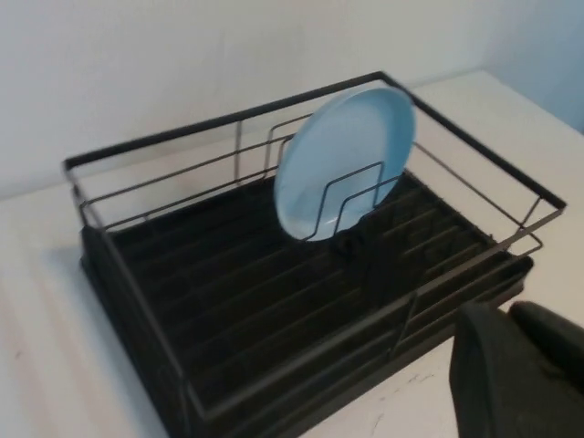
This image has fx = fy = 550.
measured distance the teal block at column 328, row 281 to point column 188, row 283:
not in frame
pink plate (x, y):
no pink plate visible
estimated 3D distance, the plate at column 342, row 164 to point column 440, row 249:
150 mm
